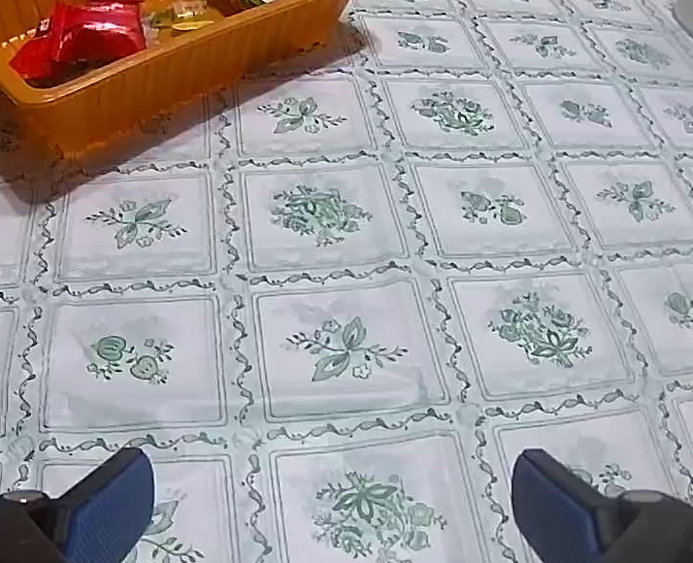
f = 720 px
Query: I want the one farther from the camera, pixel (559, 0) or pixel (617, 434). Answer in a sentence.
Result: Between pixel (559, 0) and pixel (617, 434), the more distant from the lens is pixel (559, 0).
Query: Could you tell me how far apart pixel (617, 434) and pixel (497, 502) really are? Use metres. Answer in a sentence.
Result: A string stretched from pixel (617, 434) to pixel (497, 502) would measure 0.07 m.
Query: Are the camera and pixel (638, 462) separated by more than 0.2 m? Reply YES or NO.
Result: YES
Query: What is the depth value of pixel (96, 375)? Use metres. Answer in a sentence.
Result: The depth of pixel (96, 375) is 0.31 m.
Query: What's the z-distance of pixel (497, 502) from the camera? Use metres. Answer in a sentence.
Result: Relative to the camera, pixel (497, 502) sits at a depth of 0.30 m.
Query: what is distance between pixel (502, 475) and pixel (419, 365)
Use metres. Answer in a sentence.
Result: Going straight from pixel (502, 475) to pixel (419, 365) covers 0.06 m.
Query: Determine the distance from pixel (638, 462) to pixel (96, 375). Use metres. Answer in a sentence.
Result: The segment joining pixel (638, 462) and pixel (96, 375) has a length of 0.25 m.
